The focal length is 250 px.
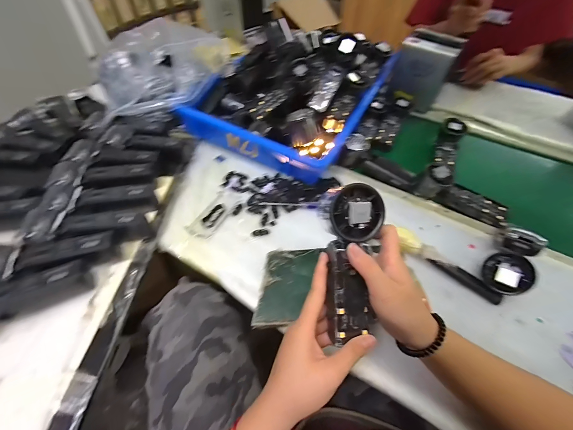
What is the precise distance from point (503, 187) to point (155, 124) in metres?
0.967

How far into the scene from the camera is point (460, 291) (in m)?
0.381

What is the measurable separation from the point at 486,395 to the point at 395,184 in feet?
1.190

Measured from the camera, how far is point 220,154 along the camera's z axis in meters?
0.569

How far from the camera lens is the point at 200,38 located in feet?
1.820

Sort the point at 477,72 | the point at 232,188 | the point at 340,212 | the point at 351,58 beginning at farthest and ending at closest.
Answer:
the point at 477,72 → the point at 351,58 → the point at 232,188 → the point at 340,212

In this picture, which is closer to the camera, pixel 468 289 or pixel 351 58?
pixel 468 289

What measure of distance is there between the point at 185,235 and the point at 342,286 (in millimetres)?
283

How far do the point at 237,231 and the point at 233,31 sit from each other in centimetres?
90.6

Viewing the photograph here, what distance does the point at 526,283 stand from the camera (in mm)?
341

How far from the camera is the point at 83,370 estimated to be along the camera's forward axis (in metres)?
0.303

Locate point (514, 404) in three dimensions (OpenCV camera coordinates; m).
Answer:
(0.211, 0.175, 0.234)

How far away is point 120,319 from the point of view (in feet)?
1.106

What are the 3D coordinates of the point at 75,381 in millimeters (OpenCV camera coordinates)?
(-244, 193, 294)

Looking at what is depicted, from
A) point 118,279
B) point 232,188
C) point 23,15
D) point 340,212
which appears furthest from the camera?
point 23,15

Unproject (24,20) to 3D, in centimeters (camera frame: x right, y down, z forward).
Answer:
(-100.3, -74.5, 97.0)

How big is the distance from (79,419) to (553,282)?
0.670 metres

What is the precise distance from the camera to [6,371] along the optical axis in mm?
295

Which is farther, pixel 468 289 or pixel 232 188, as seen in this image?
pixel 232 188

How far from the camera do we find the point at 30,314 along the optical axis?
328 millimetres

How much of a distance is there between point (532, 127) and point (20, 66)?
6.130ft

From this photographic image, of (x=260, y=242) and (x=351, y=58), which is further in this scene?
(x=351, y=58)

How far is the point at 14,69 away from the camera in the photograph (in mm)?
1006
